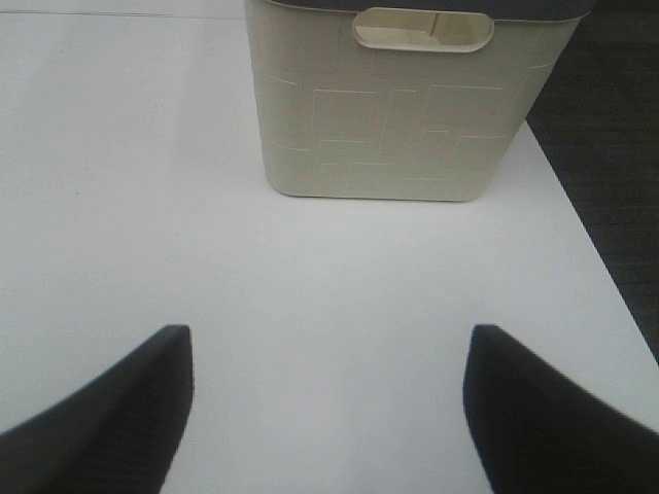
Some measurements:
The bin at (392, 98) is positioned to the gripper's right.
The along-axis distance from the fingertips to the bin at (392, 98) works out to 23.7 cm.
